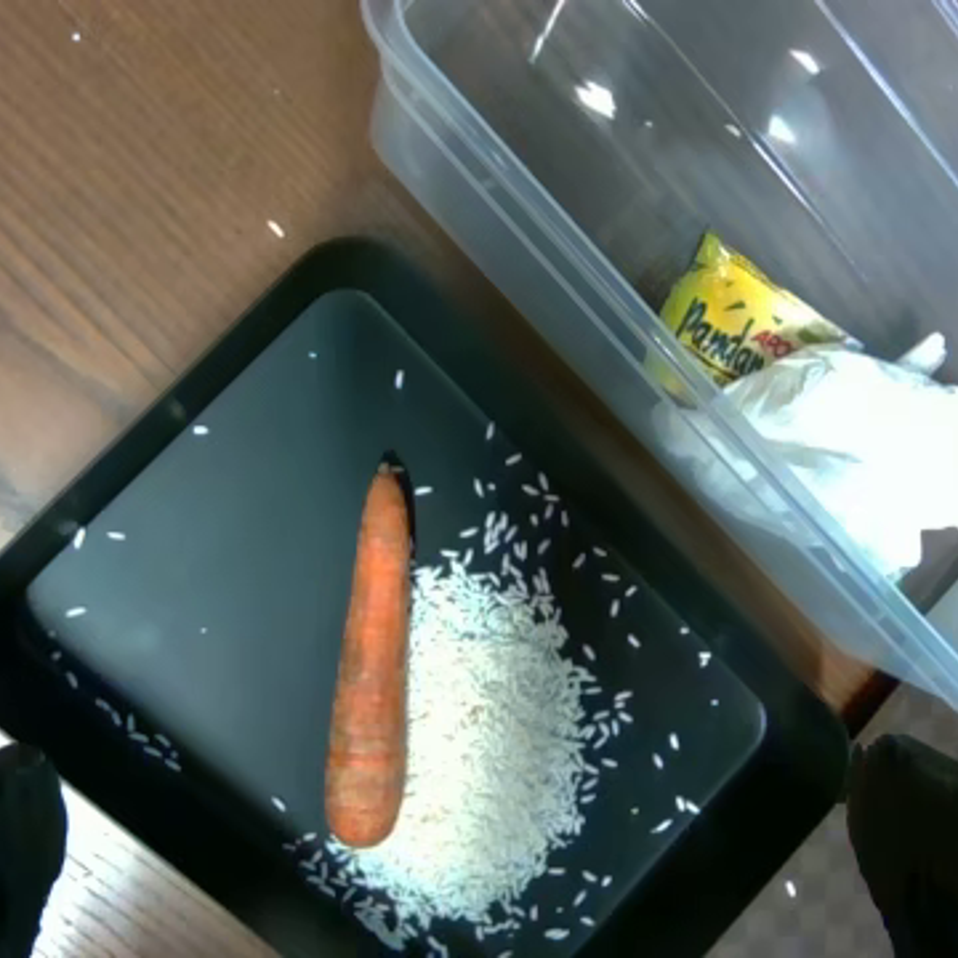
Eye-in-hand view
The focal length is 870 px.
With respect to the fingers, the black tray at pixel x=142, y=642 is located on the left.
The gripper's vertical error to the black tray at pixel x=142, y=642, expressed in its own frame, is 10.8 cm down.
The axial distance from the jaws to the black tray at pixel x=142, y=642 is 17.0 cm.
